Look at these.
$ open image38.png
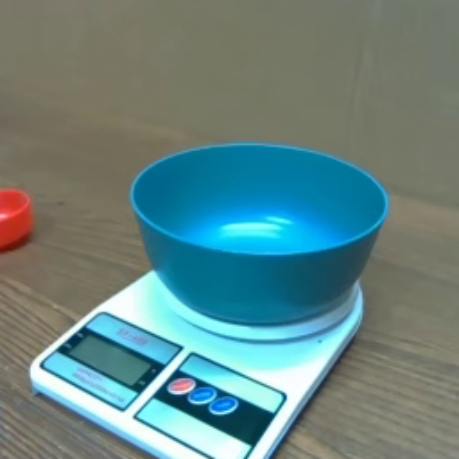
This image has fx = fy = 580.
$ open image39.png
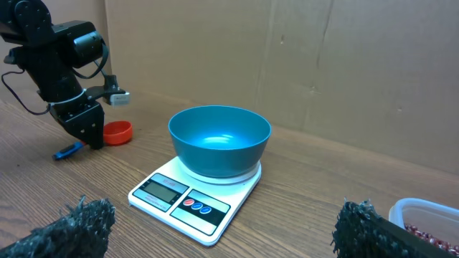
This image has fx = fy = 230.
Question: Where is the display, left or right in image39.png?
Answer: left

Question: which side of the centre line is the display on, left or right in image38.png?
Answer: left

